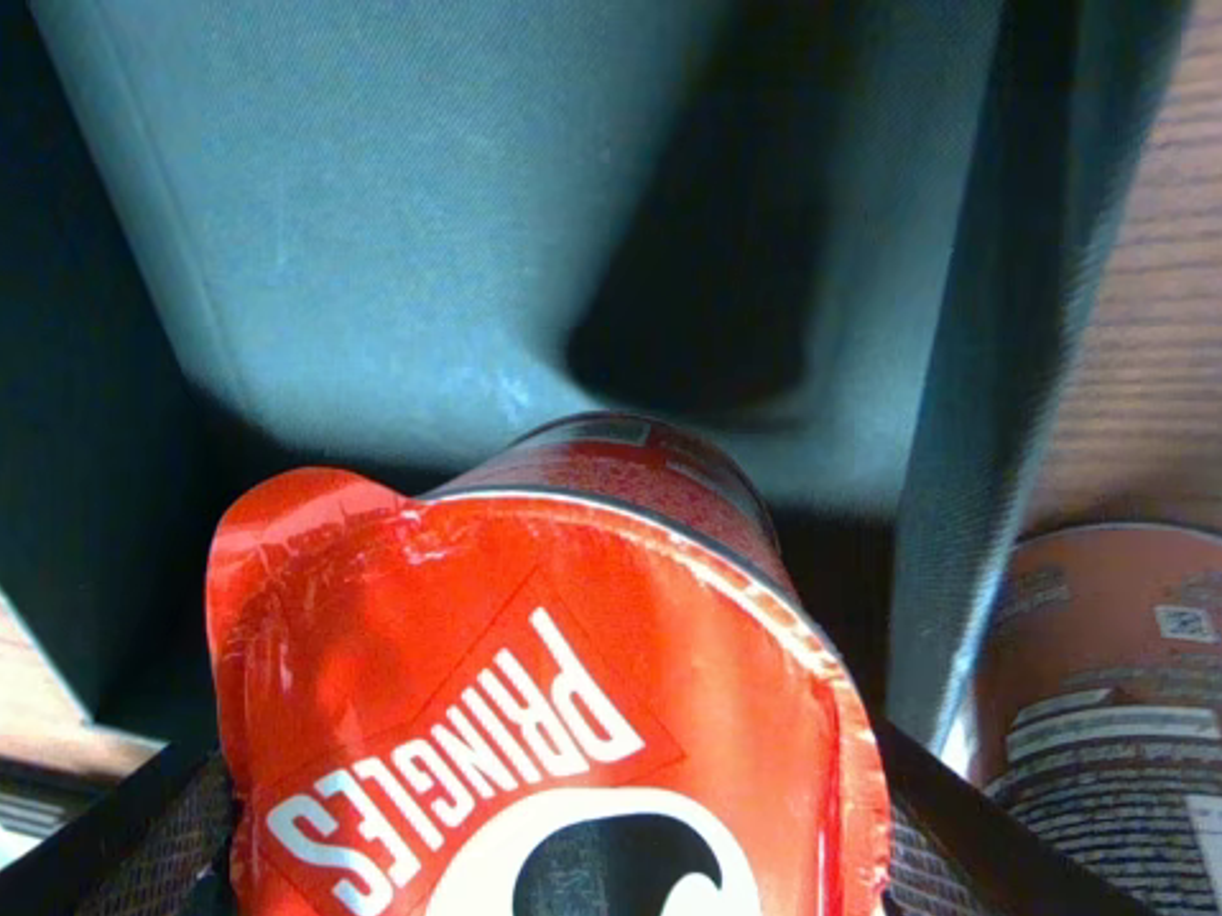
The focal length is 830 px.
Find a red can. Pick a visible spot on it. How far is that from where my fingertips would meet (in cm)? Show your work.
Where the fingertips would meet: pixel (518, 759), depth ≈ 9.5 cm
Red can: pixel (547, 731), depth ≈ 7.5 cm
Forward = object depth - fingertip depth = 7.5 - 9.5 = -2.0 cm
Right of the fingertips ≈ 0.3 cm
Down from the fingertips ≈ -1.0 cm
Straight-line distance = √(forward² + right² + down²) = √((-2.0)² + 0.3² + (-1.0)²) = 2.3 cm
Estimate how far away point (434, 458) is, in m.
0.227
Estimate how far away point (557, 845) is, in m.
0.076
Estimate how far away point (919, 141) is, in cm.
14.2
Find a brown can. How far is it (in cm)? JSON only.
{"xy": [1149, 731], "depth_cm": 14.2}
